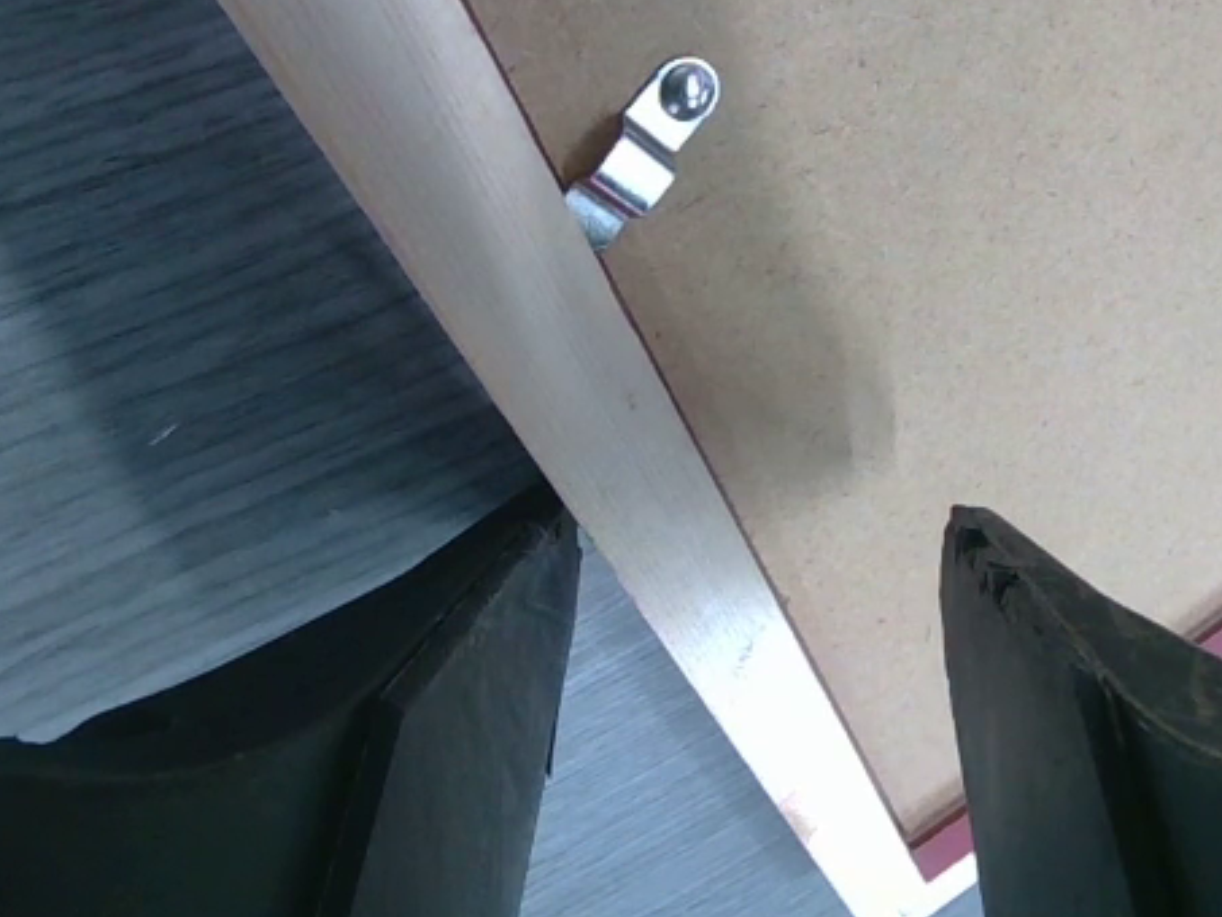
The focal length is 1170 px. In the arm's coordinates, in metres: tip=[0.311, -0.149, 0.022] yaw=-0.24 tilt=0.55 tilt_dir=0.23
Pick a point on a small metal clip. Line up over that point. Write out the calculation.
Small metal clip: pixel (670, 109)
Where the gripper would land: (727, 497)
Gap right in the image ≈ -0.004 m
Gap up in the image ≈ 0.054 m
Image right, in the arm's axes = (cos(yaw), sin(yaw)) = (cos(-0.24), sin(-0.24)) = (0.971, -0.238)
Image up, in the arm's axes = (-sin(yaw), cos(yaw)) = (0.238, 0.971)
Move = gap right × image right + gap up × image up = -0.004 × (0.971, -0.238) + 0.054 × (0.238, 0.971) = (0.009, 0.053) m
Goal = tip + move = (0.311, -0.149) + (0.009, 0.053) = (0.320, -0.096) m
Length of the move = √(0.009² + 0.053²) = 0.054 m
Lined up already (within 0.02 m)? 0.054 ≥ 0.02, so no
